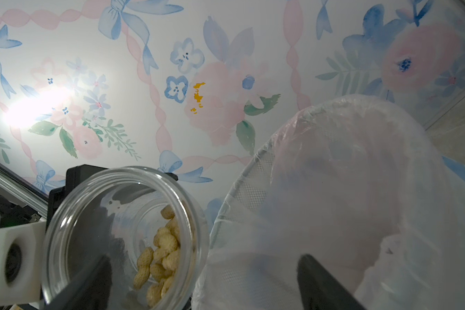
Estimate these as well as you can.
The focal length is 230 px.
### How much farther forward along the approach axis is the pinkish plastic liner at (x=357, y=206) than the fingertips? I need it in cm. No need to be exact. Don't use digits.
Eighteen centimetres

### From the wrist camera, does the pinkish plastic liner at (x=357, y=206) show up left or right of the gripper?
Right

